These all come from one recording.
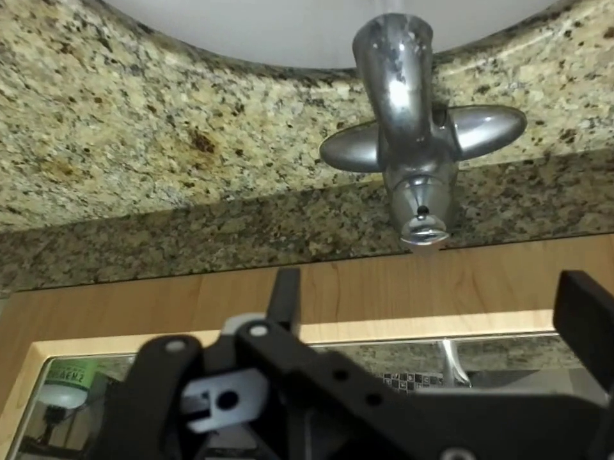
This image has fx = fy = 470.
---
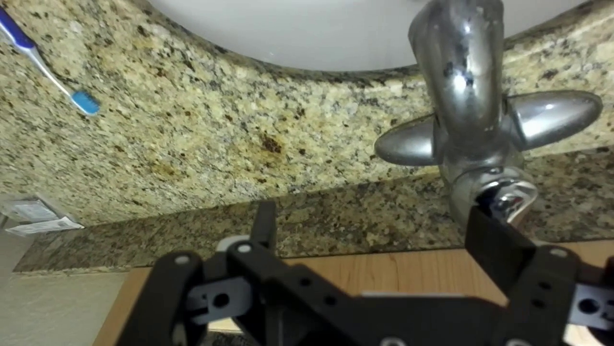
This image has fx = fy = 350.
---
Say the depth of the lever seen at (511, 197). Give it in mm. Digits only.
203
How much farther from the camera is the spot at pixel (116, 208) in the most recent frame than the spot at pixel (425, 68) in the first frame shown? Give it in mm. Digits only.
256
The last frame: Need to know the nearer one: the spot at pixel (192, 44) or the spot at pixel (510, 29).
spot at pixel (510, 29)
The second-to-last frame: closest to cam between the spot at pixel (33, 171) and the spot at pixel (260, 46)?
spot at pixel (260, 46)
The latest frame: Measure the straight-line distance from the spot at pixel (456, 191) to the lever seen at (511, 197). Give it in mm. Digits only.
31
